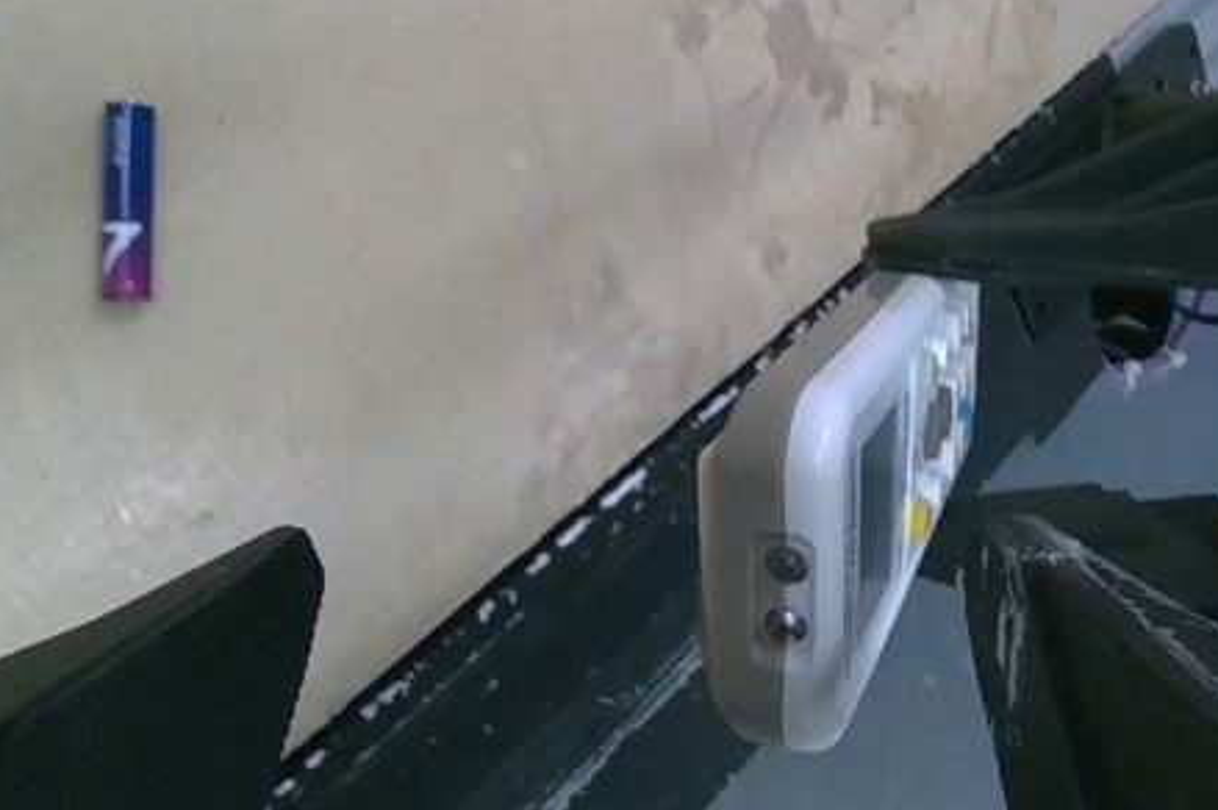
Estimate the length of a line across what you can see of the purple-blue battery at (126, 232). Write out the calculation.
Actual span ≈ 4.3 cm
Edges: (126, 101), (126, 303)
Span in the image = 303 − 101 = 202 px
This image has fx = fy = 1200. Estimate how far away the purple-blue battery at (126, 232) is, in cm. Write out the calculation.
Depth = focal length × actual span ÷ span in the image = 1200 × 4.3 ÷ 202 = 25.5 cm
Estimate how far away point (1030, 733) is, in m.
0.12
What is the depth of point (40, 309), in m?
0.25
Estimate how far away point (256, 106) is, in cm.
28.1
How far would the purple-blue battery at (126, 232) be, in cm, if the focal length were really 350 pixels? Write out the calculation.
Depth = focal length × actual span ÷ span in the image = 350 × 4.3 ÷ 202 = 7.5 cm
